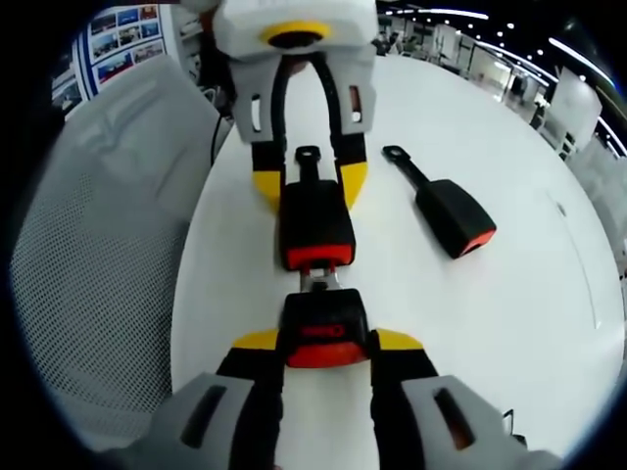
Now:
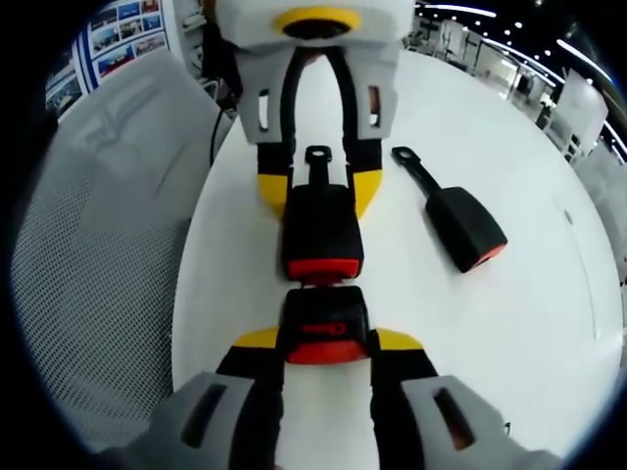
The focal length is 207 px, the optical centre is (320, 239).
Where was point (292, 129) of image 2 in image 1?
[282, 129]
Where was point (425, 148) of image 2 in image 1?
[417, 149]
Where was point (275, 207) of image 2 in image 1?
[271, 201]
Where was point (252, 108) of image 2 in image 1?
[245, 111]
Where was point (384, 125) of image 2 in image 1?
[365, 120]
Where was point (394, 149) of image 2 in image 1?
[385, 148]
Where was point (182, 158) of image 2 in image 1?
[182, 160]
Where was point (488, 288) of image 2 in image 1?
[481, 275]
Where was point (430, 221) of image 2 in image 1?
[420, 212]
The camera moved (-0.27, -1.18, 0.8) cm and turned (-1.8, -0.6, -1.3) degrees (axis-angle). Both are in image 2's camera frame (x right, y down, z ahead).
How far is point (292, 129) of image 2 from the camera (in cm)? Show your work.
Match in image 1: (282, 129)
Lens distortion: too large to triangulate
Depth ≈ 11.8 cm
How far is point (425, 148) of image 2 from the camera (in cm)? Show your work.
Match in image 1: (417, 149)
Lens distortion: too large to triangulate
Depth ≈ 22.4 cm
